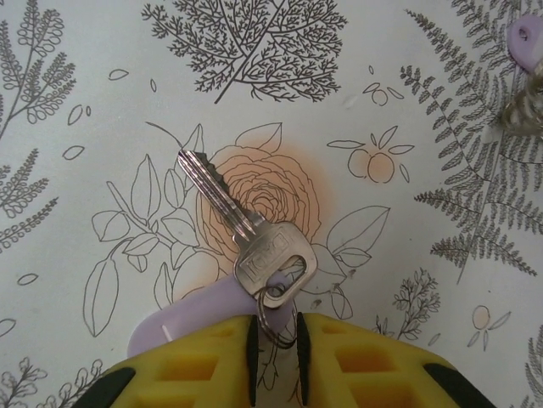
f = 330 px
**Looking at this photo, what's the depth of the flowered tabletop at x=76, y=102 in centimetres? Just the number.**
8.9

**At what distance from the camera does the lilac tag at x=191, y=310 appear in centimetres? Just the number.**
9.3

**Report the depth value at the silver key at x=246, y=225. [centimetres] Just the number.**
9.9

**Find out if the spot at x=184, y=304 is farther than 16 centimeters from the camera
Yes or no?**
no

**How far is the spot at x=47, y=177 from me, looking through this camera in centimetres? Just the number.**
8.6

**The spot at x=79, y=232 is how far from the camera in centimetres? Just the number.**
8.7

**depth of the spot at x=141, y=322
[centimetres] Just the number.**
9.0

